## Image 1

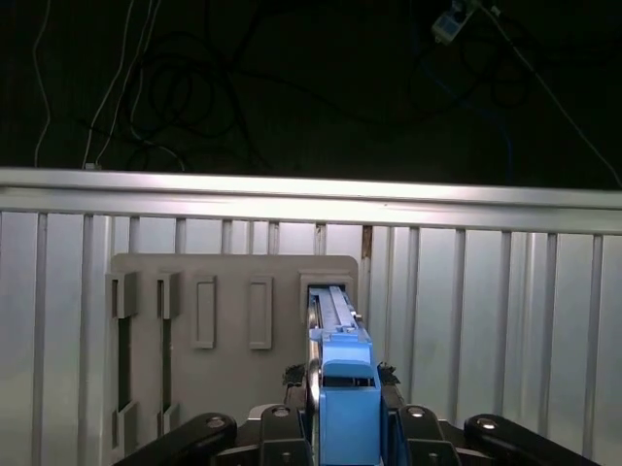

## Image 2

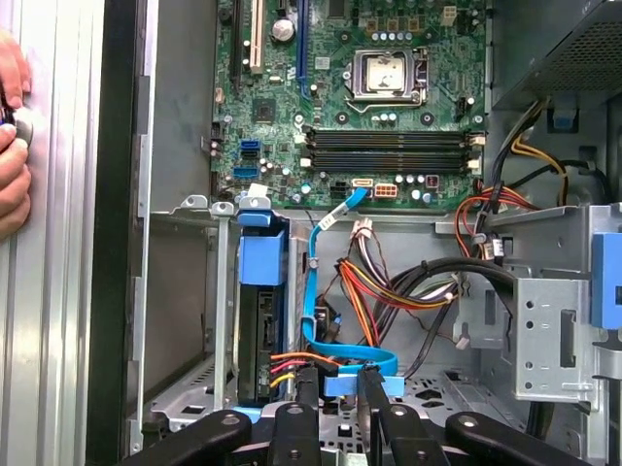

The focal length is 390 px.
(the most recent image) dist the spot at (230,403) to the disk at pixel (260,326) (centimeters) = 4.8
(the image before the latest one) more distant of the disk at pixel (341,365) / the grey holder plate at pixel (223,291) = grey holder plate
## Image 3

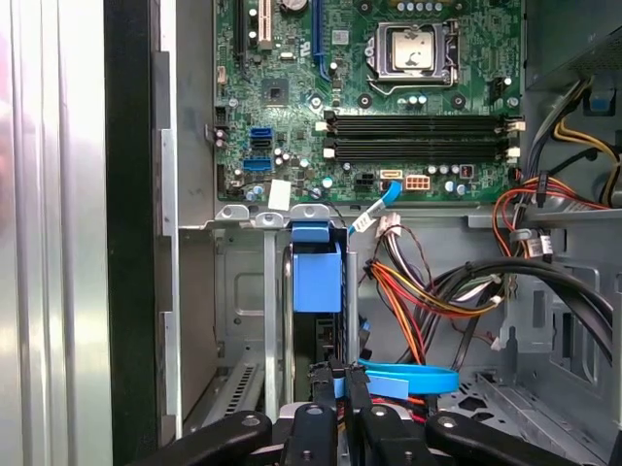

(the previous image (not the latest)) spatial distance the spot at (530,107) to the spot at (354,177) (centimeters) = 15.9
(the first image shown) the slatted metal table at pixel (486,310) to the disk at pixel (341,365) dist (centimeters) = 24.3
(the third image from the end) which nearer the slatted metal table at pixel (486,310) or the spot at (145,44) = slatted metal table at pixel (486,310)
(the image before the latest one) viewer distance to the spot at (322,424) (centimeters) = 23.0
